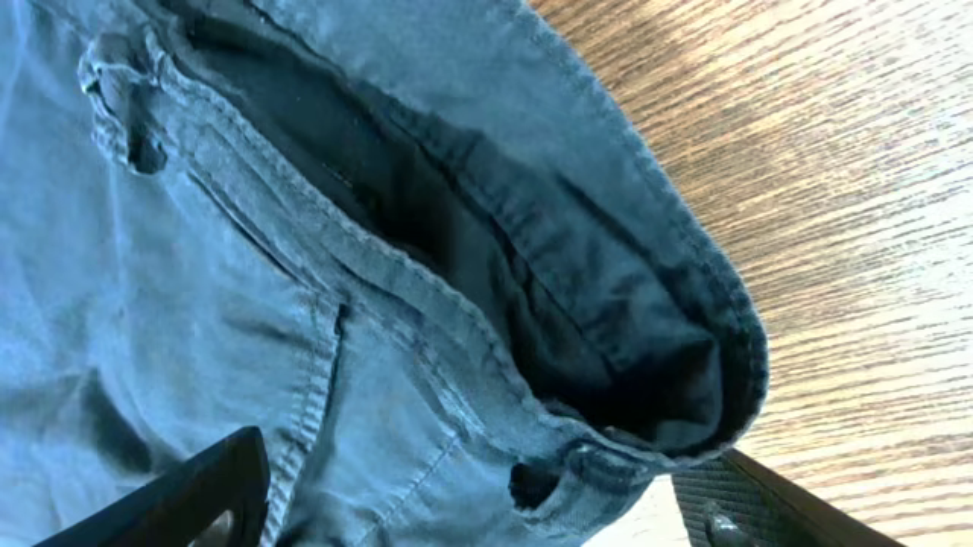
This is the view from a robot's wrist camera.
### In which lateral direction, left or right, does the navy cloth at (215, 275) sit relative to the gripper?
Looks like left.

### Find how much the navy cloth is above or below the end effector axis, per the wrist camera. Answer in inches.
Offset is 0.7 in up.

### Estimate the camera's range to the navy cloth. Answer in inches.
Looks like 5.0 in.

